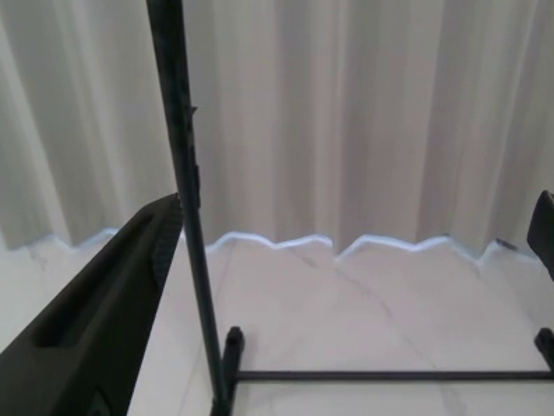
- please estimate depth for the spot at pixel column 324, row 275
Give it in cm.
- 123.3 cm
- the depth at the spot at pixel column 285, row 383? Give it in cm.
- 92.2 cm
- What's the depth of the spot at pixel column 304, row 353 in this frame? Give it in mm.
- 1004 mm
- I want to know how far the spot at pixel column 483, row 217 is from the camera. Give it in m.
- 1.230 m
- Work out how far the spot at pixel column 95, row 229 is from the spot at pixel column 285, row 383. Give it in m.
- 0.787 m
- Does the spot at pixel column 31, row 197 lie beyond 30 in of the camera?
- yep
